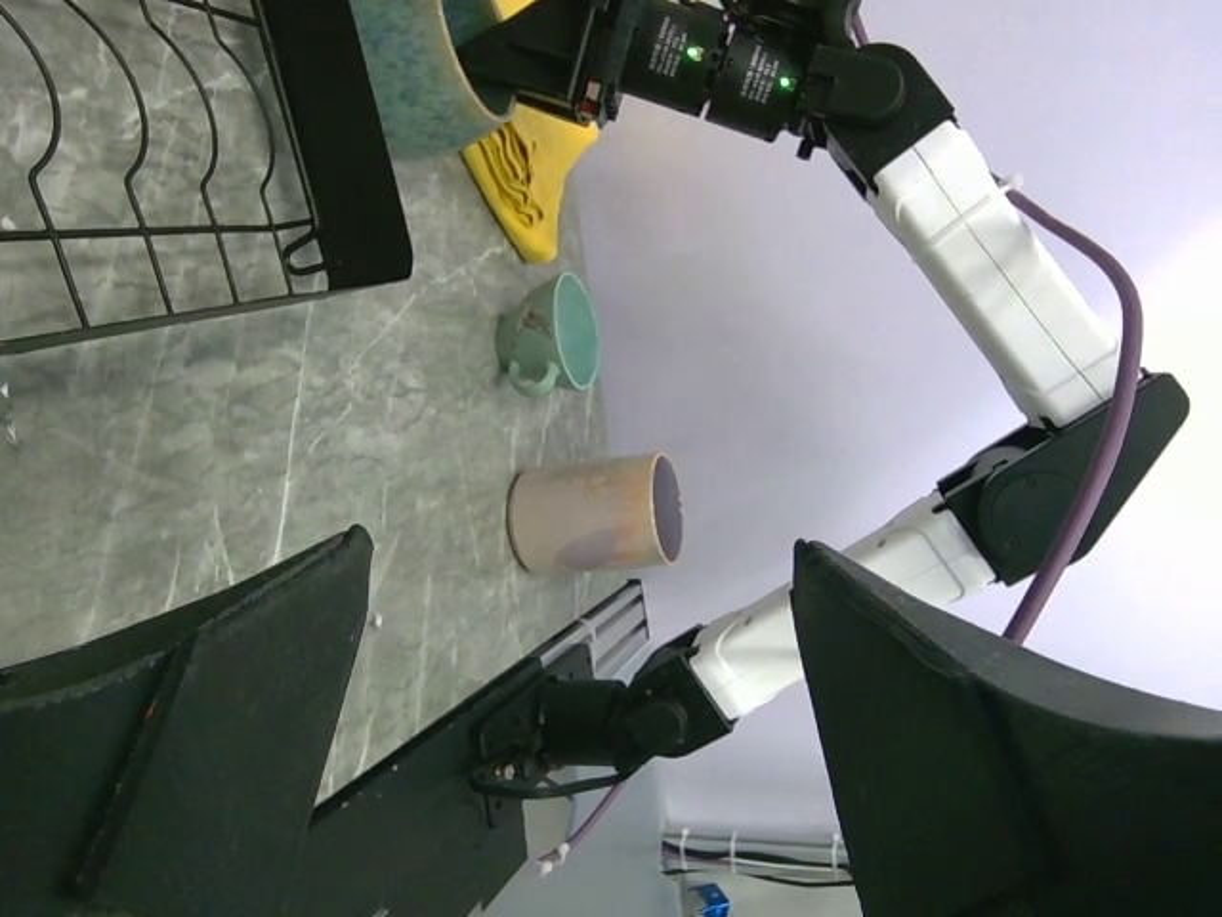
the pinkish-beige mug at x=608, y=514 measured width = 7.8 centimeters
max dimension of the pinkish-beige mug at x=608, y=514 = 13.5 centimeters
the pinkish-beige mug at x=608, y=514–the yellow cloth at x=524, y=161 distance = 29.2 centimeters
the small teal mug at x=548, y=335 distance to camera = 54.6 centimeters
